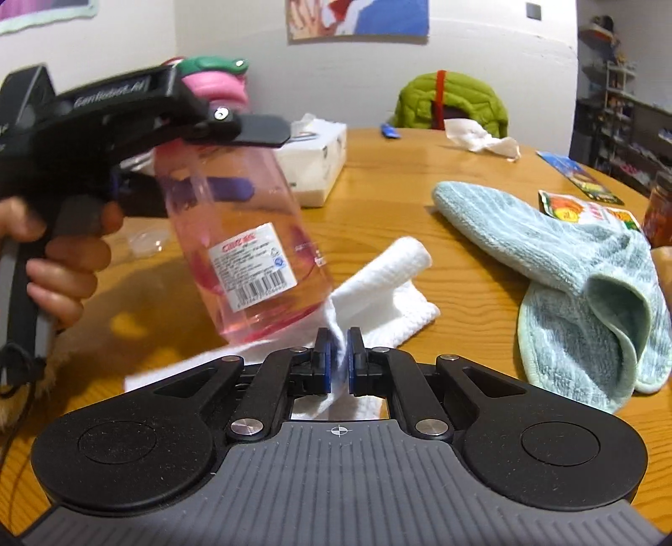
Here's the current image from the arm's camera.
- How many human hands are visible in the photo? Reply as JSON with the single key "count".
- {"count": 1}
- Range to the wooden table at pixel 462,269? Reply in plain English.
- 23.8 centimetres or so.
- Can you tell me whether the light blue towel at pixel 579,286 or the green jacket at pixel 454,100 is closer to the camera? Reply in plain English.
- It's the light blue towel.
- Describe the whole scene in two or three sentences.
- A gripper reaches across a wood-topped table toward a white cloth, while a hand on the left works a second black gripper beside a clear pink bottle. A light blue towel lies on the right, with a tissue box and some colourful packets further back. Behind the table are a bright green puffy garment, a white wall with pictures and some dark shelves.
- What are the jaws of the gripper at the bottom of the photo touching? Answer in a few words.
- A white cloth
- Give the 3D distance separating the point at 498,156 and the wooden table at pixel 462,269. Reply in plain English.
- 40.5 centimetres
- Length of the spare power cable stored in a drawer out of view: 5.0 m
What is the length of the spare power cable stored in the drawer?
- The spare power cable is 5.0 m long.
